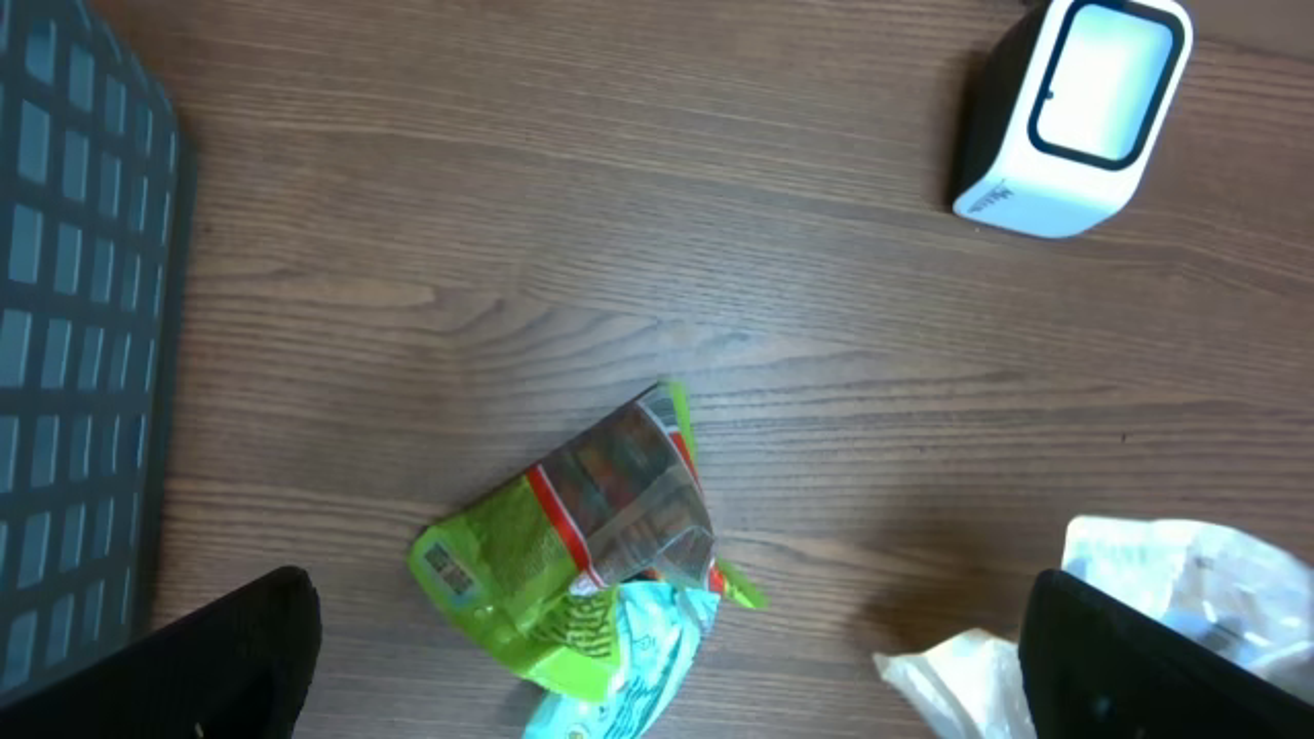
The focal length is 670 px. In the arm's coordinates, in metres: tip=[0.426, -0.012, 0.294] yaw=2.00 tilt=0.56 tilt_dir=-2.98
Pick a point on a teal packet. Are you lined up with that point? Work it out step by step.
Teal packet: at (664, 612)
Going straight down, the gripper lands at: (577, 475)
Error right in the image ≈ 0.044 m
Error up in the image ≈ -0.069 m
Image right, in the arm's axes = (cos(yaw), sin(yaw)) = (cos(2.00), sin(2.00)) = (-0.416, 0.909)
Image up, in the arm's axes = (-sin(yaw), cos(yaw)) = (-0.909, -0.416)
Move = error right × image right + error up × image up = 0.044 × (-0.416, 0.909) + (-0.069) × (-0.909, -0.416) = (0.044, 0.069) m
New position = tip + move = (0.426, -0.012) + (0.044, 0.069) = (0.470, 0.057) m
Distance to move = √(0.044² + 0.069²) = 0.082 m
Lined up (within 0.02 m)? 0.082 ≥ 0.02, so no
